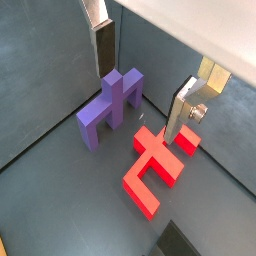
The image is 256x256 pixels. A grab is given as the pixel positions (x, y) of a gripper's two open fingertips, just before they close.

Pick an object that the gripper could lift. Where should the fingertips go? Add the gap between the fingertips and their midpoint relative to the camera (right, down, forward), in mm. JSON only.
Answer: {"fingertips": [[133, 162], [174, 196]], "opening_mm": 90, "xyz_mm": [53, 71, 298]}

